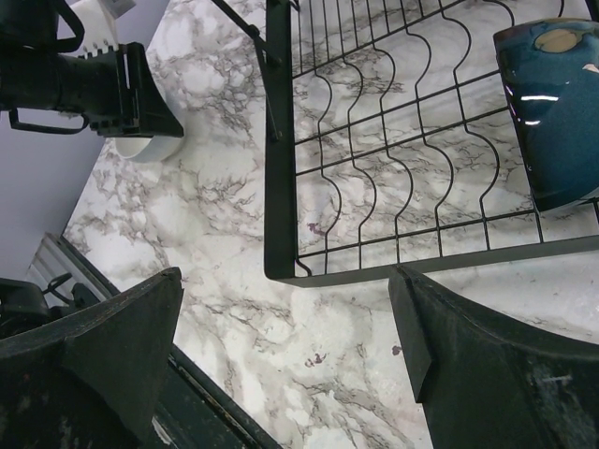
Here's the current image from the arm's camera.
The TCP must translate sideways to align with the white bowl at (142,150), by 21 cm to the left.
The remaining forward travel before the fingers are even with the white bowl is 32 cm.
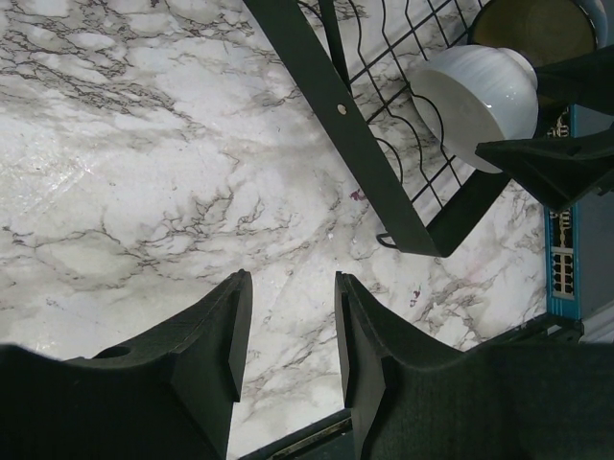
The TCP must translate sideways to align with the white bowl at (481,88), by 14 cm to the right.
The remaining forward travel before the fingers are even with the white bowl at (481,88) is 18 cm.
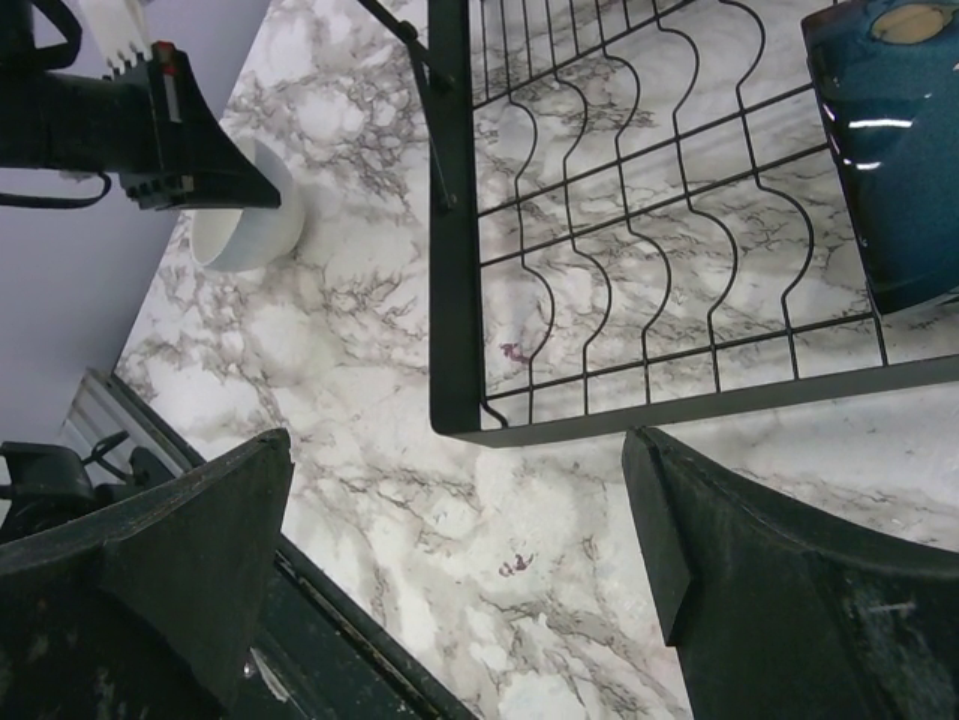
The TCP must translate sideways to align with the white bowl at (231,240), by 20 cm to the left.
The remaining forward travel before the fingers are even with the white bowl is 30 cm.
